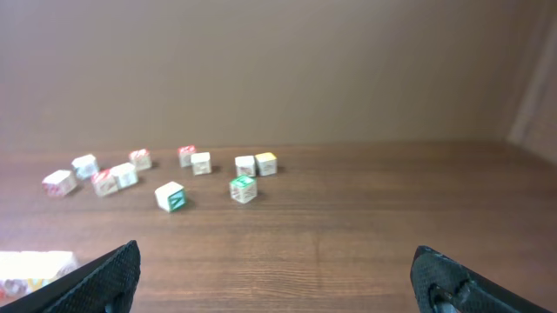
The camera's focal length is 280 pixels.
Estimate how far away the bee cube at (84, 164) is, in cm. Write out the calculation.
Real size ≈ 3.9 cm
Opposite edges: (82, 157), (88, 177)
Apparent size = √((88 - 82)² + (177 - 157)²) = 21 px
Distance = focal length · real size / apparent size = 280 · 3.9 / 21 = 52.0 cm
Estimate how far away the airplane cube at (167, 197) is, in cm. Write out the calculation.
Real size ≈ 4.2 cm
Opposite edges: (158, 201), (183, 191)
Apparent size = √((183 - 158)² + (201 - 191)²) = 27 px
Distance = focal length · real size / apparent size = 280 · 4.2 / 27 = 43.6 cm
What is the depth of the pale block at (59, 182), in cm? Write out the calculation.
Real size ≈ 4.3 cm
Opposite edges: (54, 172), (65, 194)
Apparent size = √((65 - 54)² + (194 - 172)²) = 25 px
Distance = focal length · real size / apparent size = 280 · 4.3 / 25 = 48.2 cm
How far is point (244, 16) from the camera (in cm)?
51.8
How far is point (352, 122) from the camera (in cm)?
61.7
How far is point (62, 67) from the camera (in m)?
0.552
